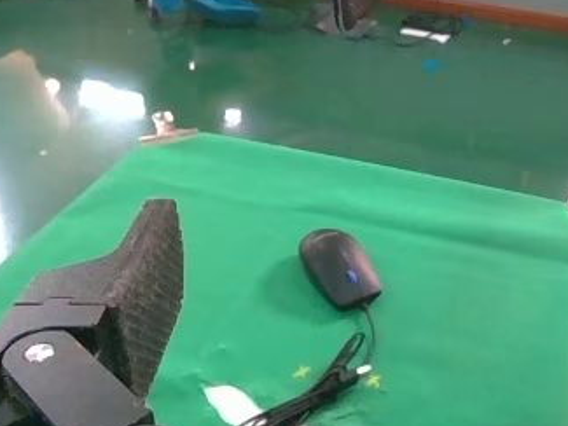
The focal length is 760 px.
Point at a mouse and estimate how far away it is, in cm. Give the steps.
Pixel: (338, 266)
Edges: (317, 286), (364, 252)
Size in pixels = sqrt((364 - 317)^2 + (286 - 252)^2) = 58 px
Real size: about 5.8 cm
Distance from the camera = focal length * real size / size in pixels = 760 * 5.8 / 58 = 76.0 cm
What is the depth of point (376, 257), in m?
0.801
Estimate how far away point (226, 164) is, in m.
0.933
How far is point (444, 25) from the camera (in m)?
3.424
